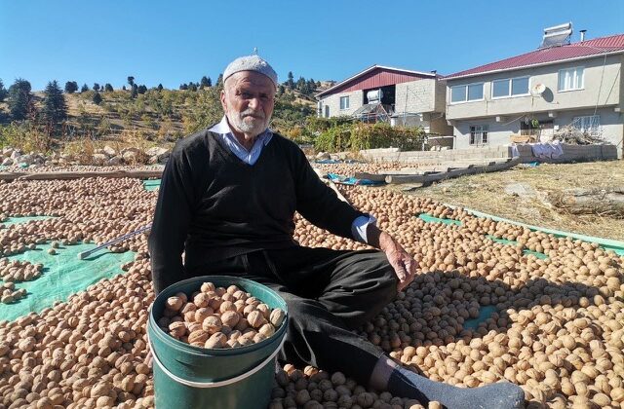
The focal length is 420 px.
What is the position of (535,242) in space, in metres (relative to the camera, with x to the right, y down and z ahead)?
(1.89, 0.33, 3.58)

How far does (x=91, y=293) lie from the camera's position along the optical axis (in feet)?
8.68

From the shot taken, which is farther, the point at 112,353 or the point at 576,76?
the point at 576,76

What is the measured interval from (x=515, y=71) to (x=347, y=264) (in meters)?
21.5

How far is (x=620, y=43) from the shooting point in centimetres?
1825

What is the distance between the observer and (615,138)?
18031mm

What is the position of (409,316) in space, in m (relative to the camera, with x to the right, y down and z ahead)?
(0.53, 0.61, 2.31)

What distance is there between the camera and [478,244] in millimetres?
3588

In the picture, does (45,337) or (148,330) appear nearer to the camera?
(148,330)

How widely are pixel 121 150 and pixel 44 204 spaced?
20.3ft

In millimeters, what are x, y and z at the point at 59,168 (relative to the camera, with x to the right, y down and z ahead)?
(-5219, -737, 8766)

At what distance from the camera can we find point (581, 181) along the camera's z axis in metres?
7.25

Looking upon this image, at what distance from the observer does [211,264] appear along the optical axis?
84.3 inches

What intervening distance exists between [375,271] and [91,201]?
16.1ft

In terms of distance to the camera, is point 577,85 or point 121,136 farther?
point 577,85

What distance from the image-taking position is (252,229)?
218 centimetres

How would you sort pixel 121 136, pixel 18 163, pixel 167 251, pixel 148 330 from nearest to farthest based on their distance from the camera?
1. pixel 148 330
2. pixel 167 251
3. pixel 18 163
4. pixel 121 136

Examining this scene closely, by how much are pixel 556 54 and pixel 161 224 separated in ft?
73.8

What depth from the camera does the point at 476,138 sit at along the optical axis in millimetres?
22359

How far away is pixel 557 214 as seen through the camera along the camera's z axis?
4871 millimetres

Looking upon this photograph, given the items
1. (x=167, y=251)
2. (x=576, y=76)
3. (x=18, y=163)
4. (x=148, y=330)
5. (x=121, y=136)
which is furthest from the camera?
(x=576, y=76)

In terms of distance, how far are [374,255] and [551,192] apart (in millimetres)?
4120

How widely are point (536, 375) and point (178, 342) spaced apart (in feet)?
4.75
